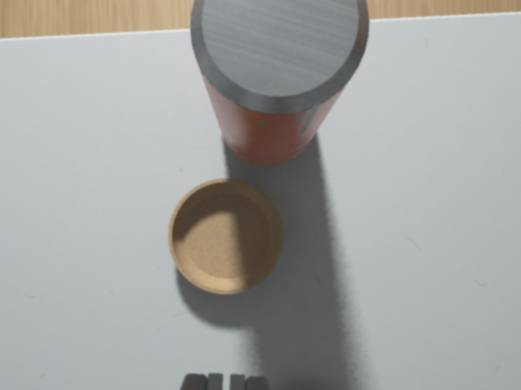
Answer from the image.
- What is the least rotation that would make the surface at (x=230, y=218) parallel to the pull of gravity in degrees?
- 90 deg
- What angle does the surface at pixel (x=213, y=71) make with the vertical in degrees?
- 45 deg
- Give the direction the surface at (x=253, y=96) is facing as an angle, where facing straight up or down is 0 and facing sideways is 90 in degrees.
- 44 deg
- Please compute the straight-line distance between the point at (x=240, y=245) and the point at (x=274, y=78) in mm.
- 142 mm
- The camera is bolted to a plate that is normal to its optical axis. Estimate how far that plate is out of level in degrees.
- 4 deg
